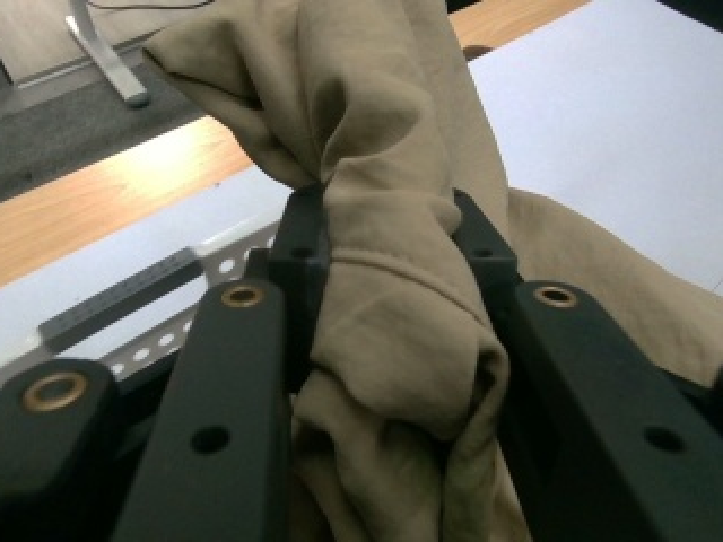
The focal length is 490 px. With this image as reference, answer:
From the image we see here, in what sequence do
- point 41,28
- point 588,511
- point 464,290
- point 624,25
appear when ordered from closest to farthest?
point 588,511 < point 464,290 < point 624,25 < point 41,28

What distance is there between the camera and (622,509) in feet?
0.163

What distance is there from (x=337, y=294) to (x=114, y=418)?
0.038 meters

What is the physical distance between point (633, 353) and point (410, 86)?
0.066 metres

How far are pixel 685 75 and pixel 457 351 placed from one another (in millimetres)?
608

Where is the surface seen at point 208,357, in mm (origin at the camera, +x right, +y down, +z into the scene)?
(-20, 11, 64)

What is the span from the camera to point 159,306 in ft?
0.997

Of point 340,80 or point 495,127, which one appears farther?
point 495,127

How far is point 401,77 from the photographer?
10.3 centimetres

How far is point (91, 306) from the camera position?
221mm

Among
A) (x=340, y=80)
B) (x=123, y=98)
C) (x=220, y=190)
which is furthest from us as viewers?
(x=123, y=98)

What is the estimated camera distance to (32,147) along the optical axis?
1.259m

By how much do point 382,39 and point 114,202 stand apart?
0.346m

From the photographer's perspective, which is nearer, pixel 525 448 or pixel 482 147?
pixel 525 448

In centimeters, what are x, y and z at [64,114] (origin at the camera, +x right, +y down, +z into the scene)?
(-85.2, -45.1, 135.0)

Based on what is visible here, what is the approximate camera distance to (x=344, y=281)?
0.082m

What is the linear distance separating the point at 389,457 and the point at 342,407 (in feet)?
0.035

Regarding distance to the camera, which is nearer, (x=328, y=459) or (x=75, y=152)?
(x=328, y=459)

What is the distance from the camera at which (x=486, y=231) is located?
0.316ft

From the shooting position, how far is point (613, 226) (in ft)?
1.300

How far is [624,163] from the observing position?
441mm

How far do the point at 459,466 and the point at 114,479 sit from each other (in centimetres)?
5.0

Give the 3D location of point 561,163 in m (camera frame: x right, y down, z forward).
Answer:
(0.173, -0.093, 0.432)
